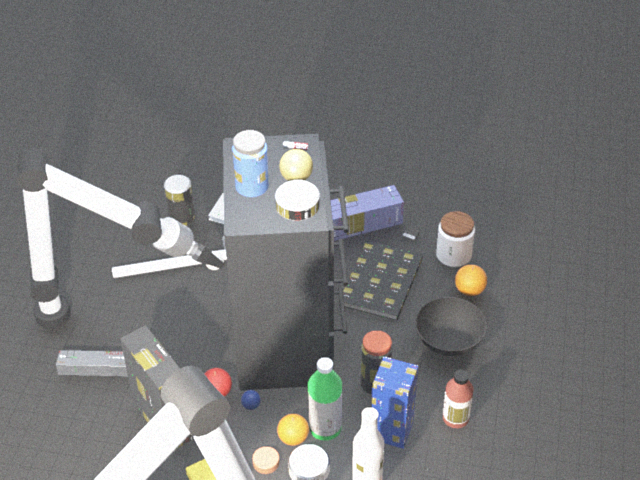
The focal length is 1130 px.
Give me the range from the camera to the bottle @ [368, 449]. About 2.20 metres.
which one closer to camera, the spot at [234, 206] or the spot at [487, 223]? The spot at [234, 206].
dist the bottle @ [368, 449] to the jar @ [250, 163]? About 0.60 metres.
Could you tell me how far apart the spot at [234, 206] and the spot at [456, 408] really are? About 0.63 metres.
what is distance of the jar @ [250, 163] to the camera About 2.16 metres.
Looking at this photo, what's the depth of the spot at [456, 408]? About 2.36 metres.
